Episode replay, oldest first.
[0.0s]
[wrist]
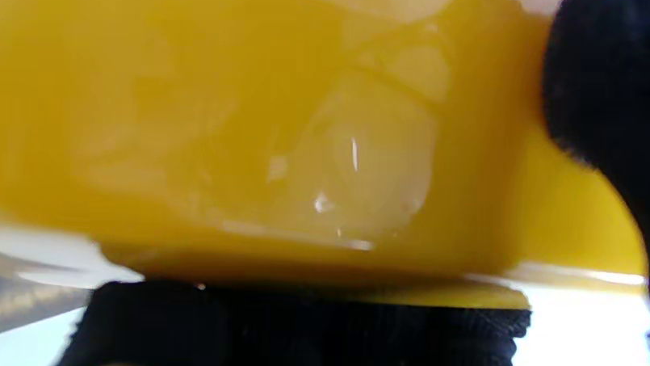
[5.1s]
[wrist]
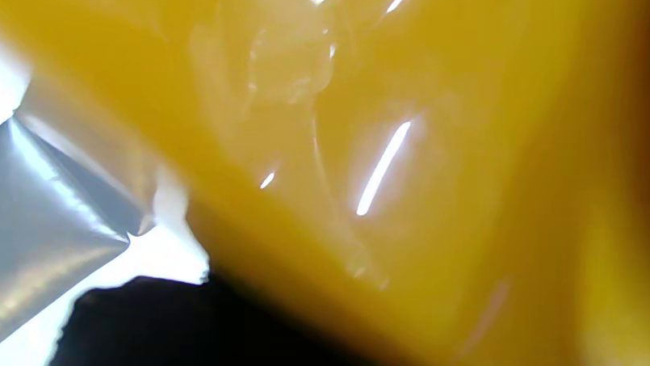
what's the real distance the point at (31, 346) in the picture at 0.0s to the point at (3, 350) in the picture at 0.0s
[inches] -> 1 in.
